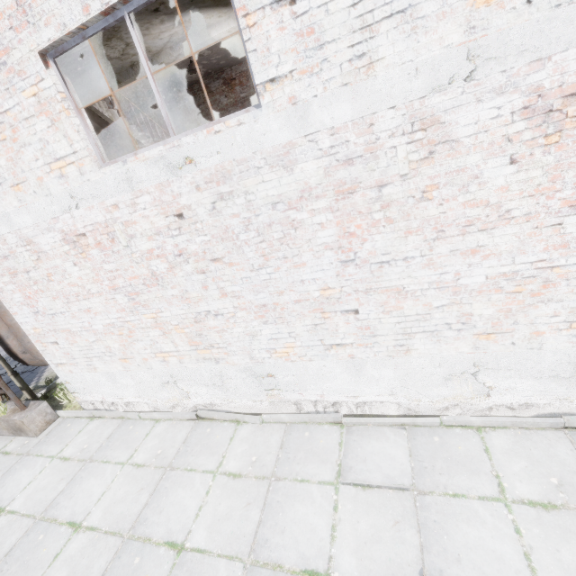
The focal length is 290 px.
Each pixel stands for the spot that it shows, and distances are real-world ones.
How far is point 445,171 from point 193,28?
4.21 m

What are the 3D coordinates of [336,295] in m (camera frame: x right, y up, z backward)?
(0.68, -0.11, -4.06)

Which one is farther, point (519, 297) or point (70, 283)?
point (70, 283)

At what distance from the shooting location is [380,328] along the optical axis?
4121 mm

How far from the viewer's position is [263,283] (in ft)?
14.0

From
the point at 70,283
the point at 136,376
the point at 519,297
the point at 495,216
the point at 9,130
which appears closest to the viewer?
the point at 495,216

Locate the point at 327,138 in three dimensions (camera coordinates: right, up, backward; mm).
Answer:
(435, 1665, -3199)

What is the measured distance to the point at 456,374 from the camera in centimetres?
416

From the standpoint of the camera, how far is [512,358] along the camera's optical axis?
3840mm

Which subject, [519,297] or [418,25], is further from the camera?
[519,297]

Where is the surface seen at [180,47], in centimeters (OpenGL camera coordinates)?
(-171, 383, -458)

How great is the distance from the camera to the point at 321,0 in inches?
106

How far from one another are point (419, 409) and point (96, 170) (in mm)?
6049

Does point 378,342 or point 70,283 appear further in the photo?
point 70,283

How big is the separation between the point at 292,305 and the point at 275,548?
121 inches

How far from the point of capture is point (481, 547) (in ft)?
10.1

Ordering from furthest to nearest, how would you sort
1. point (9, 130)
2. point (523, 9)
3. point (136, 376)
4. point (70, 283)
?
point (136, 376)
point (70, 283)
point (9, 130)
point (523, 9)

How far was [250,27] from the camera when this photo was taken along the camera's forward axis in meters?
2.92

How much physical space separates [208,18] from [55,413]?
9.00m

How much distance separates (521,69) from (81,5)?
15.0 feet

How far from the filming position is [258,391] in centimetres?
537

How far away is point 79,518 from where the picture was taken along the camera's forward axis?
4.65 meters

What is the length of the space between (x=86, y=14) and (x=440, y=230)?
4.69 metres
